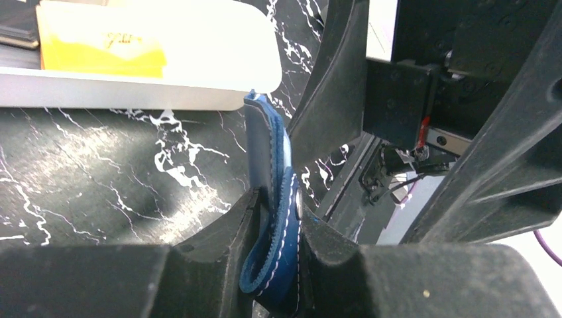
Question: The white tray @ (132, 98): how much farther than point (351, 42)?
1: 56 mm
2: 122 mm
3: 83 mm
4: 182 mm
Answer: 2: 122 mm

Question: depth from camera for point (372, 158)
1: 288 mm
2: 551 mm
3: 1052 mm
Answer: 2: 551 mm

Question: I need the actual distance from point (372, 158) to the white tray @ (132, 98), not the on-screen one.
1: 43 mm
2: 199 mm
3: 429 mm
4: 92 mm
Answer: 3: 429 mm

Question: How far does the camera sit from point (425, 179)?
1: 457 mm
2: 686 mm
Answer: 2: 686 mm

